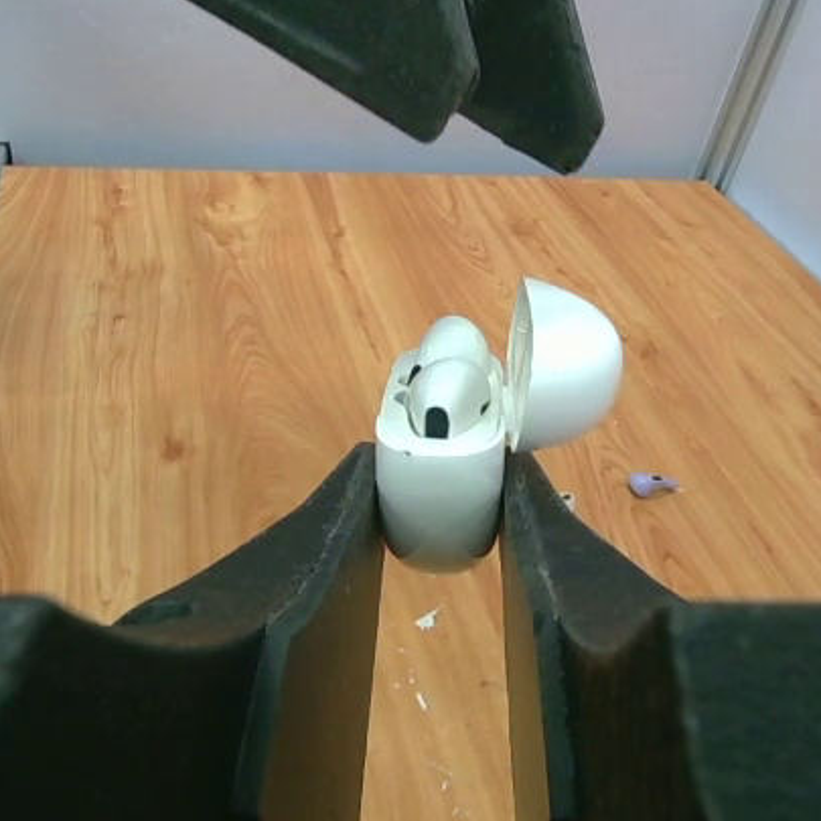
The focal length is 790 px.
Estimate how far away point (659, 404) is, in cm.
56.1
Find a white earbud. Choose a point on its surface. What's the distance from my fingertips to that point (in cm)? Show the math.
Where the fingertips would meet: pixel (444, 465), depth ≈ 14.9 cm
White earbud: pixel (451, 388), depth ≈ 12.4 cm
Forward = object depth − fingertip depth = 12.4 − 14.9 = -2.5 cm
Right of the fingertips ≈ 0.2 cm
Down from the fingertips ≈ -1.5 cm
Distance = √(forward² + right² + down²) = √((-2.5)² + 0.2² + (-1.5)²) = 2.9 cm
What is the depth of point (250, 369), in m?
0.51
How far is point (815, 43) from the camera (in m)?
0.78
